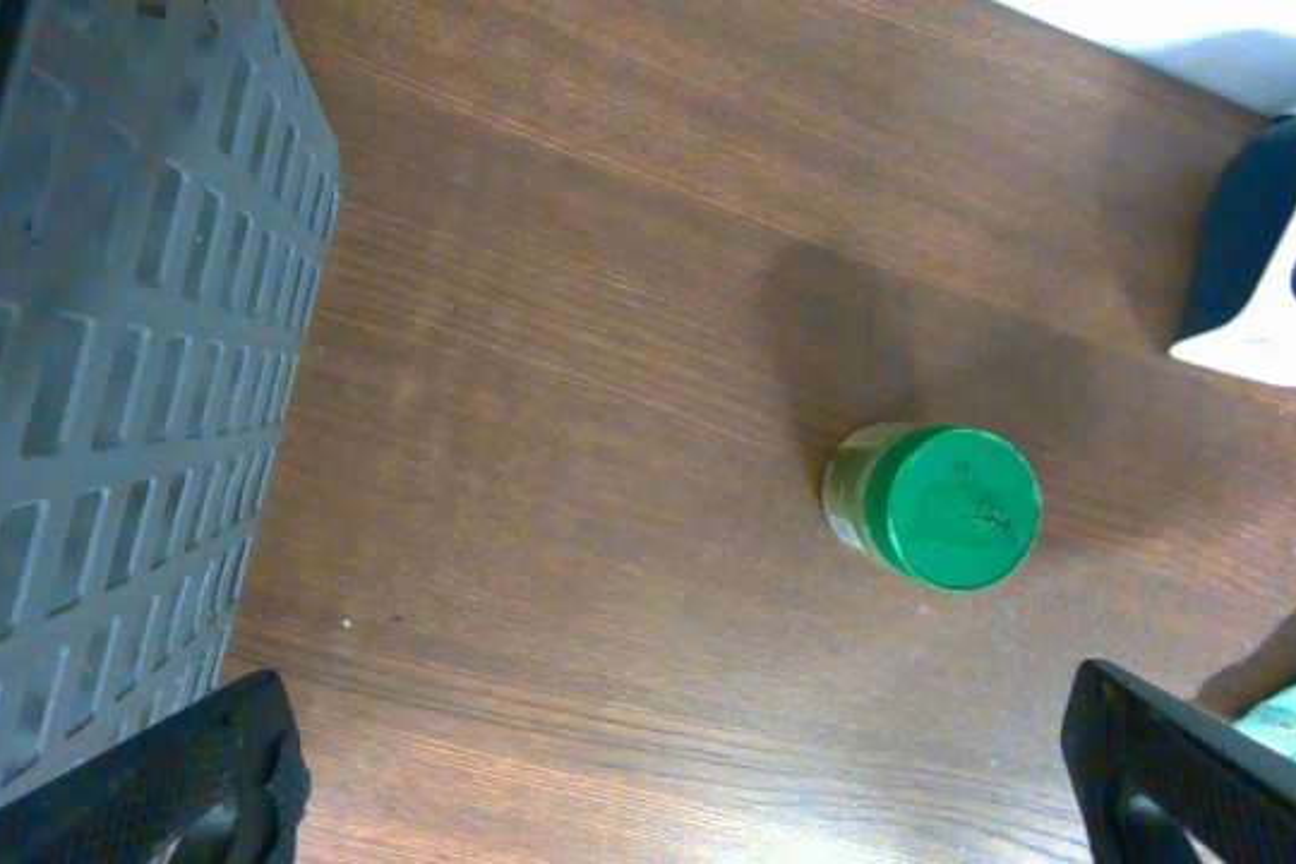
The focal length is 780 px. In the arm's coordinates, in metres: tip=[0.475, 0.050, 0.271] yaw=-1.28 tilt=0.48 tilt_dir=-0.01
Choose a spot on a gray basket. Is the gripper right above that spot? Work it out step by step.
Gray basket: at (133, 231)
Spot straight below the gripper: (595, 506)
Error right in the picture ~ -0.104 m
Error up in the picture ~ 0.075 m
Picture right, in the arm's axes = (cos(yaw), sin(yaw)) = (cos(-1.28), sin(-1.28)) = (0.287, -0.958)
Picture up, in the arm's axes = (-sin(yaw), cos(yaw)) = (0.958, 0.287)
Move = error right * picture right + error up * picture up = -0.104 * (0.287, -0.958) + 0.075 * (0.958, 0.287) = (0.042, 0.121) m
New position = tip + move = (0.475, 0.050) + (0.042, 0.121) = (0.517, 0.171) m
Distance to move = sqrt(0.042**2 + 0.121**2) = 0.128 m
Lined up (within 0.02 m)? 0.128 >= 0.02, so no
